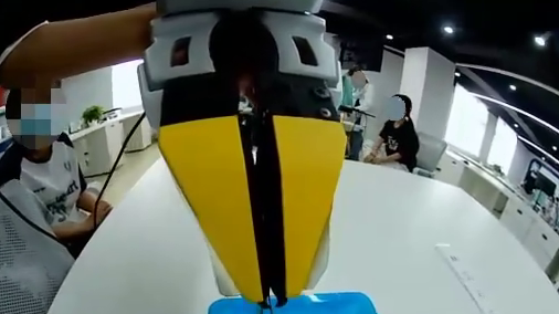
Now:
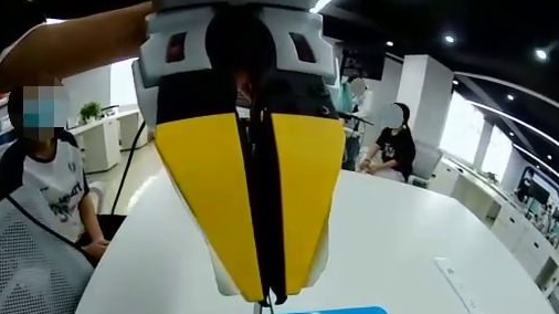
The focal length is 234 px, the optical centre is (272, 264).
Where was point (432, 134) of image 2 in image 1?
[436, 126]
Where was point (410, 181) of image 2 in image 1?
[415, 172]
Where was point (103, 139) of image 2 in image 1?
[105, 142]
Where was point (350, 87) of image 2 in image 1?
[351, 81]
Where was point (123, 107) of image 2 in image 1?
[125, 110]
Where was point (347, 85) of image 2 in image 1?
[347, 79]
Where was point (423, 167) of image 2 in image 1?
[427, 159]
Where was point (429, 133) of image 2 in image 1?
[432, 125]
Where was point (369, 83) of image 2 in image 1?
[369, 76]
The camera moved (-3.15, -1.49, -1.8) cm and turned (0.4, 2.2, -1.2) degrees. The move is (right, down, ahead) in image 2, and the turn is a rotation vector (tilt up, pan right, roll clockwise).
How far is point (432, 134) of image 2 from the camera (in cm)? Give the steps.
Match in image 1: (436, 126)
Lens distortion: too large to triangulate
Depth by eye ≈ 290.8 cm
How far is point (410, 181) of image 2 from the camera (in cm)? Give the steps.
Match in image 1: (415, 172)
Lens distortion: too large to triangulate
Depth by eye ≈ 169.6 cm
